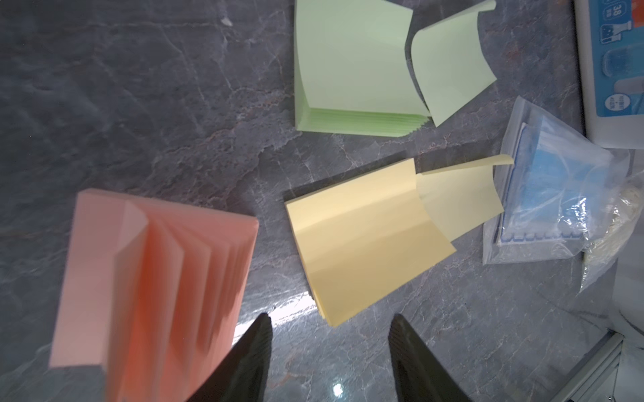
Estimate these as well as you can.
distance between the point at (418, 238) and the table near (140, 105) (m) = 0.175
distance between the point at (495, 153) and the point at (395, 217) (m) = 0.134
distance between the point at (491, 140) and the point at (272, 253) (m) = 0.217
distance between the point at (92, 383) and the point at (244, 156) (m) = 0.133
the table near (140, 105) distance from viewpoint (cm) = 10.5
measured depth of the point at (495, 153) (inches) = 8.5
